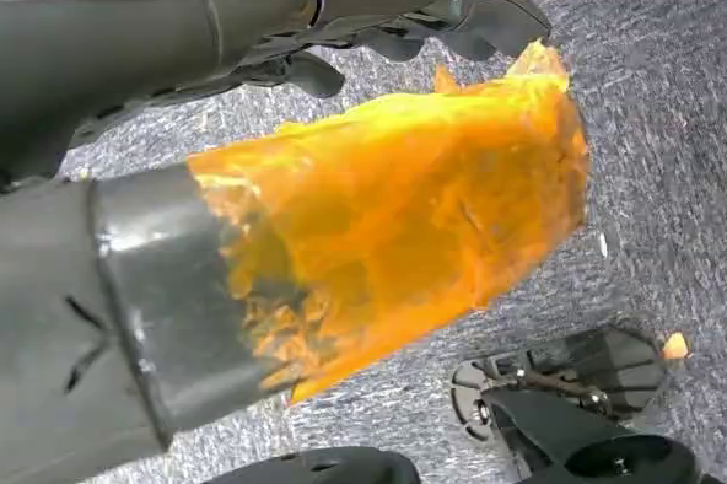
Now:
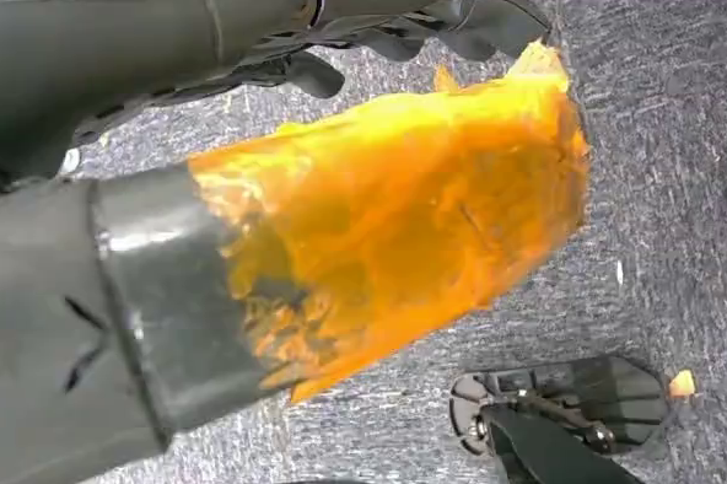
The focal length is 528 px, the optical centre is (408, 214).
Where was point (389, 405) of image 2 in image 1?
[393, 402]
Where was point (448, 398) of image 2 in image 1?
[450, 388]
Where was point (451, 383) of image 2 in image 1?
[451, 373]
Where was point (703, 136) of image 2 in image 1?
[668, 104]
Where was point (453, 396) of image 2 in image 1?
[454, 385]
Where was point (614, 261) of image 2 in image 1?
[597, 234]
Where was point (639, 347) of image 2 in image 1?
[629, 315]
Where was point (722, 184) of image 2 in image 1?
[692, 148]
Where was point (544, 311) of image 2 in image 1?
[534, 291]
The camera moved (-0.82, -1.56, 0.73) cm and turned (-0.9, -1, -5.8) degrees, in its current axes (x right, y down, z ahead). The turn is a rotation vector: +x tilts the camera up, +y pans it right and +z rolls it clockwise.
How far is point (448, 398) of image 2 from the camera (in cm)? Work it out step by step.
Same point in image 1: (450, 388)
Lens distortion: small
Corrected for the turn = (450, 388) rotated by (0.9, 1, 5.8) degrees = (442, 383)
Shift in y = 383 - 398 = -15 px
Pixels from centre = 383 - 214 = 169 px
Depth = (focal length * move down - pixels from centre * move ahead) / shift = (528 * (-1.56) - 169 * 0.73) / (-15) = (-823.68 - 123.37) / (-15) = -947.05 / (-15) = 63.1 cm
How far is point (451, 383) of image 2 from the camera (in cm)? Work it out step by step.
Same point in image 1: (451, 373)
Lens distortion: small
Corrected for the turn = (451, 373) rotated by (0.9, 1, 5.8) degrees = (444, 368)
Shift in y = 368 - 383 = -15 px
Pixels from centre = 368 - 214 = 154 px
Depth = (focal length * move down - pixels from centre * move ahead) / shift = (528 * (-1.56) - 154 * 0.73) / (-15) = (-823.68 - 112.42) / (-15) = -936.1 / (-15) = 62.4 cm
